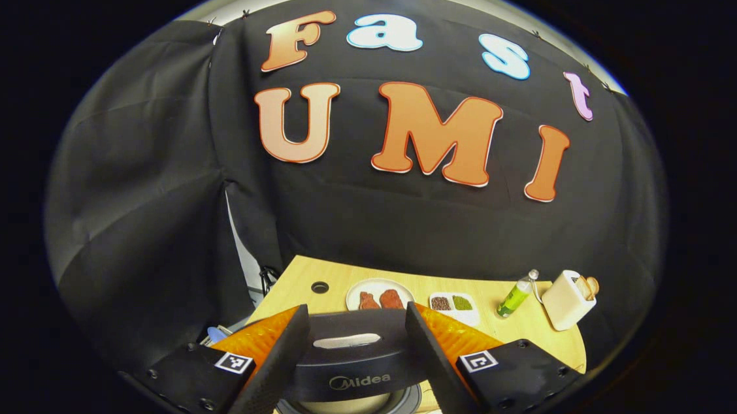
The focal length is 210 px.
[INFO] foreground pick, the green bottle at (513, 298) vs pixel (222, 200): green bottle at (513, 298)
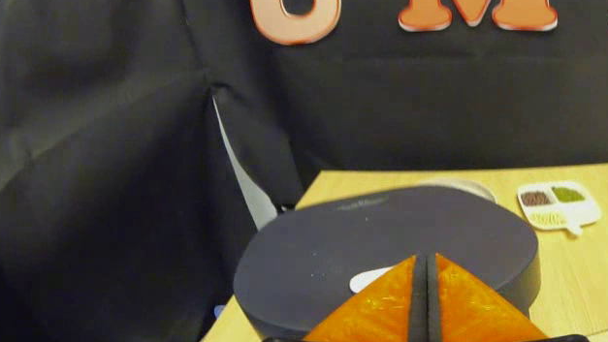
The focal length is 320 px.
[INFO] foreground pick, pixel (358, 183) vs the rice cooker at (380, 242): rice cooker at (380, 242)
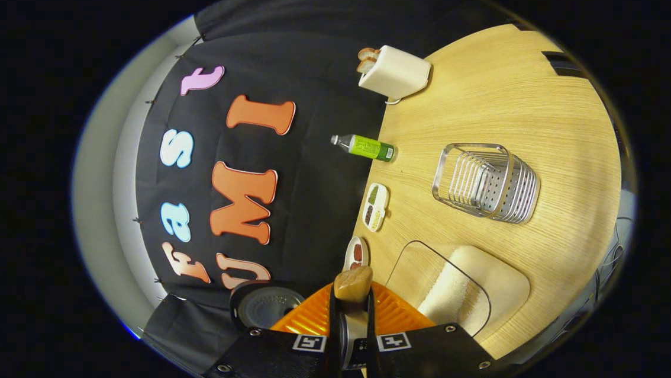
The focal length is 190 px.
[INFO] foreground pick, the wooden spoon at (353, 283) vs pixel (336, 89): wooden spoon at (353, 283)
